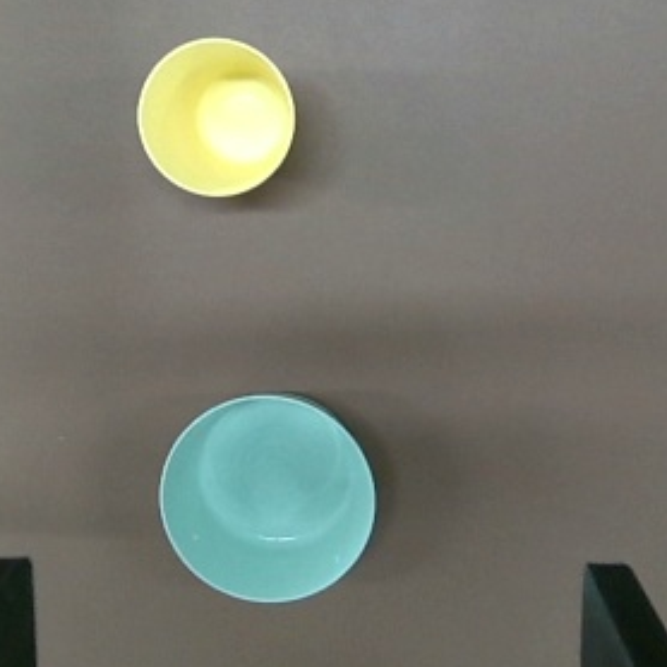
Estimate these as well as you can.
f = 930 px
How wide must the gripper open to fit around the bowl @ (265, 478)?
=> 4.8 in
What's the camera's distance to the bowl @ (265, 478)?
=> 22.0 in
